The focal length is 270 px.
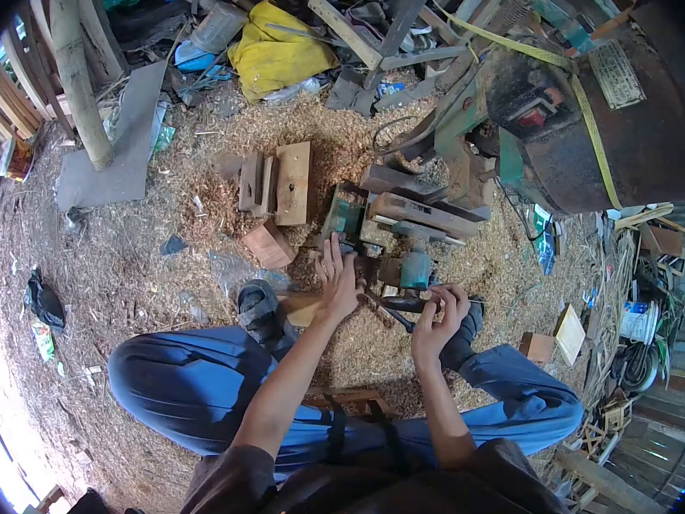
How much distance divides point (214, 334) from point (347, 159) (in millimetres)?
505

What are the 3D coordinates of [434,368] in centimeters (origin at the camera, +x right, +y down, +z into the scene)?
(15.1, 18.2, 39.2)

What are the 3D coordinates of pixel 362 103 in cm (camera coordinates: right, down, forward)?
(5.5, -43.3, 66.5)

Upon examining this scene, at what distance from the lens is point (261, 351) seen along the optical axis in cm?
56.3

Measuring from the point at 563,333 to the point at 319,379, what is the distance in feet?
3.472

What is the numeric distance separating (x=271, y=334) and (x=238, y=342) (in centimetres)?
11.7

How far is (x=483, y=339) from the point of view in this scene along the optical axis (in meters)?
0.795

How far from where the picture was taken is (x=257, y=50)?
584mm

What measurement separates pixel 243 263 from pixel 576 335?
147.1 cm

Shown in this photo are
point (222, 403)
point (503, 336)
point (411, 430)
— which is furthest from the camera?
point (503, 336)

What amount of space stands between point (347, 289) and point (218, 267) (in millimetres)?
356

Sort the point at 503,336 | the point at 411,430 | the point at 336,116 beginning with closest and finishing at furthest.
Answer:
the point at 411,430, the point at 336,116, the point at 503,336

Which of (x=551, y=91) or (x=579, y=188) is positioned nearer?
(x=551, y=91)

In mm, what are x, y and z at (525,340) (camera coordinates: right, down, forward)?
(698, 309, 802)

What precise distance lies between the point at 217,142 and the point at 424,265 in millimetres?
645

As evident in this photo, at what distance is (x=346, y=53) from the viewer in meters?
0.670

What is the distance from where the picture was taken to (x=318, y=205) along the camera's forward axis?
2.050 ft

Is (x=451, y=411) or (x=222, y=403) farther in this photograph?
(x=451, y=411)

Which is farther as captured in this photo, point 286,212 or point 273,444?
point 286,212

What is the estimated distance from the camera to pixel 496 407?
432 mm

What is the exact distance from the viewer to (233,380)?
348 mm

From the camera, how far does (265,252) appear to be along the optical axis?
2.022 feet

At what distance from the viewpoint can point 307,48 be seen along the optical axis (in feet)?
1.931
